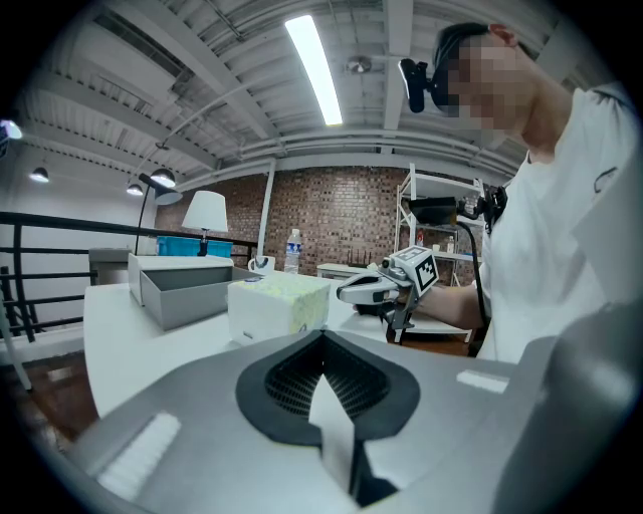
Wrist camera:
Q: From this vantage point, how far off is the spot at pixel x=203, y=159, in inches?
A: Approximately 109.3 inches.
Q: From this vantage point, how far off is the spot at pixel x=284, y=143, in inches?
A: Approximately 92.1 inches.
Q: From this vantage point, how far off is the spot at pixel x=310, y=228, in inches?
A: Approximately 99.0 inches.
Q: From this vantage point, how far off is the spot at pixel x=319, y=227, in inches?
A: Approximately 97.4 inches.
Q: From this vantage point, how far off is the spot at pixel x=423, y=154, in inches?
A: Approximately 80.8 inches.
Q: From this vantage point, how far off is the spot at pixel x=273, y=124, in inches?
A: Approximately 83.2 inches.
